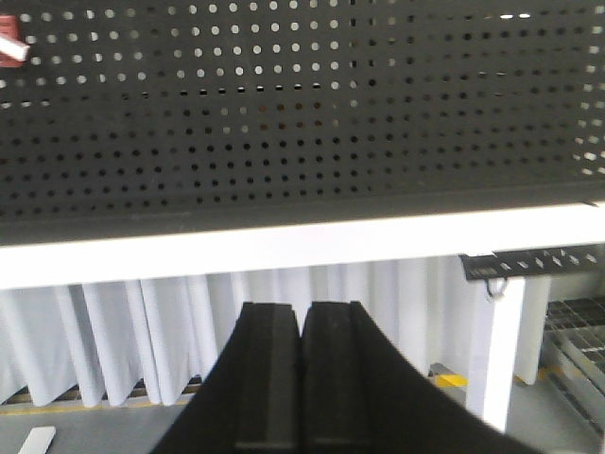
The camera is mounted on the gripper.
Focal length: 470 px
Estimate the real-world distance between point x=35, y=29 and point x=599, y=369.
In the real scene, point x=35, y=29 and point x=599, y=369 are separated by 134.6 cm, point to point.
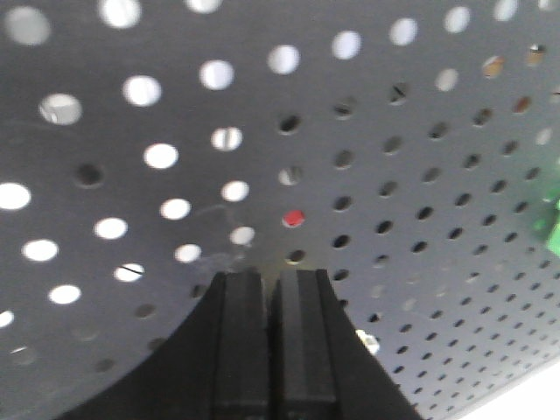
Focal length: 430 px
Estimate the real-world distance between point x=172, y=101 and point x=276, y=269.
In the real scene, point x=172, y=101 and point x=276, y=269 are separated by 6.6 cm, point to point.
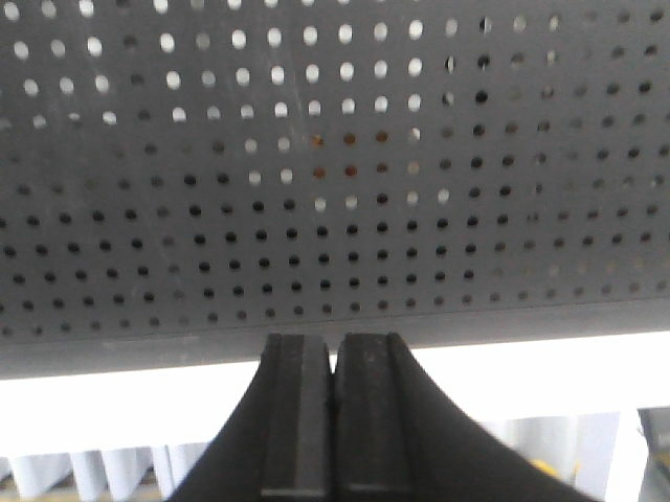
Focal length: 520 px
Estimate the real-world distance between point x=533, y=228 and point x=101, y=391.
In the real scene, point x=533, y=228 and point x=101, y=391 are separated by 25.2 cm, point to point.
